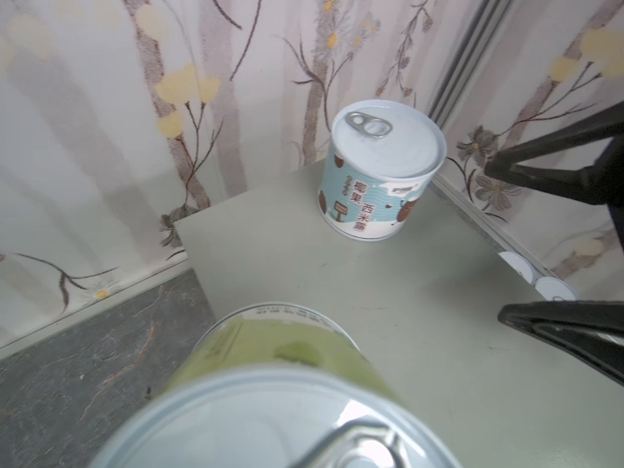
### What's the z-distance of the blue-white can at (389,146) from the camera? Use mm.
188 millimetres.

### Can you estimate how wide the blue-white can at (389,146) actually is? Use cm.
6.7 centimetres.

